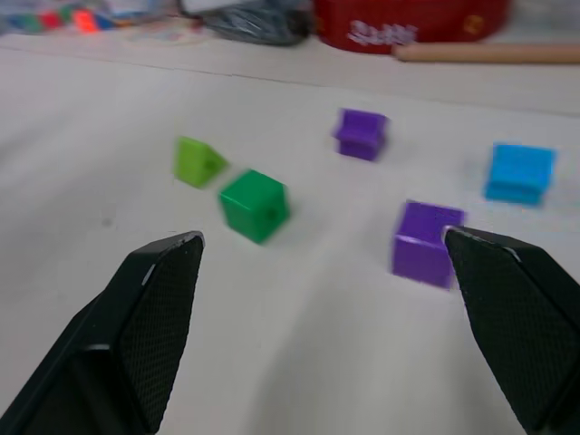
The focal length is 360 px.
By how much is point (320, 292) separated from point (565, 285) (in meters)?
0.132

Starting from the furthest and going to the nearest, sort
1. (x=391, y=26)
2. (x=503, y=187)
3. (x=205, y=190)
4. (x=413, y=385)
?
(x=391, y=26)
(x=205, y=190)
(x=503, y=187)
(x=413, y=385)

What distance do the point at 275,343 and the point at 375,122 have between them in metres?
0.166

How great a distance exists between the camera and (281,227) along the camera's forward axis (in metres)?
0.230

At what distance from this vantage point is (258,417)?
141mm

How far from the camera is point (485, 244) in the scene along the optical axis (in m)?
0.083

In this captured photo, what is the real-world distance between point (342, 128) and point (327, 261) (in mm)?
109

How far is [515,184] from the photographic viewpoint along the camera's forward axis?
0.203 m

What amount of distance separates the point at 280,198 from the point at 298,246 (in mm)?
32

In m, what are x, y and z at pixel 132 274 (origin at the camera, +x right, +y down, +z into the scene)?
(-0.031, 0.012, 0.069)

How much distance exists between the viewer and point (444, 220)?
0.563 feet

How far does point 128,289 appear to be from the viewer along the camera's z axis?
65mm

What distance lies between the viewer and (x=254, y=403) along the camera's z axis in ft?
0.475

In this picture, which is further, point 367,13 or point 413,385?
point 367,13

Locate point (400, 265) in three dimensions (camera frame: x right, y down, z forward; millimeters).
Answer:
(54, 26, 181)

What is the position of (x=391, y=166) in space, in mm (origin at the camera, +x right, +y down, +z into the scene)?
(73, -35, 263)

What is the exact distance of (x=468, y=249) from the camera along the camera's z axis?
3.64 inches

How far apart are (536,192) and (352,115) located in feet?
0.421

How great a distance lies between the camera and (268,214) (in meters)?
0.210

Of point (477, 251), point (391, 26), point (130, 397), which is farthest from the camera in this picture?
point (391, 26)

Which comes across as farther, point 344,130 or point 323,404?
point 344,130

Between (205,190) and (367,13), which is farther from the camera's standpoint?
(367,13)
